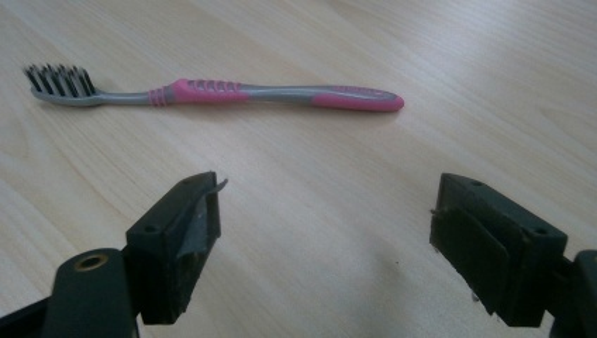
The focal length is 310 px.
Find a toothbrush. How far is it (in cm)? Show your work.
Location: (62, 86)
Edges: (32, 83), (398, 109)
Apparent size = sqrt((398 - 32)**2 + (109 - 83)**2) = 367 px
Physical size ~ 18.6 cm
Depth = focal length * physical size / apparent size = 310 * 18.6 / 367 = 15.7 cm
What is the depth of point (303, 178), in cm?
14.5
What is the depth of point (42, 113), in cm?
15.3
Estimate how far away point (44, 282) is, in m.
0.12
